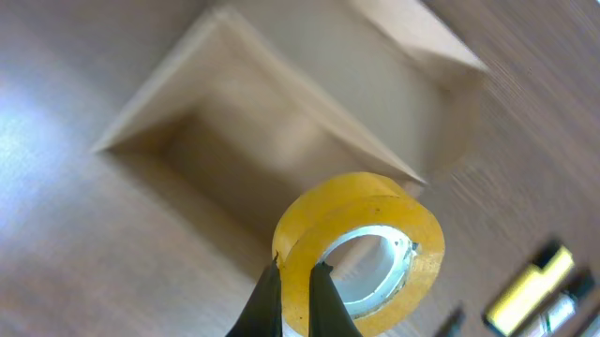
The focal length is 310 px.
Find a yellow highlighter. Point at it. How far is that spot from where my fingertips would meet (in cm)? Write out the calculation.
Where the fingertips would meet: at (296, 279), depth ≈ 9.5 cm
Yellow highlighter: at (545, 274), depth ≈ 34.0 cm
Ahead = object depth - fingertip depth = 34.0 - 9.5 = 24.5 cm
Right of the fingertips ≈ 28.0 cm
Down from the fingertips ≈ 8.6 cm
Total distance = √(ahead² + right² + down²) = √(24.5² + 28.0² + 8.6²) = 38.2 cm
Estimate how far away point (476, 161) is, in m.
0.328
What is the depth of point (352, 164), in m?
0.321
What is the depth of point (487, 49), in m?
0.320
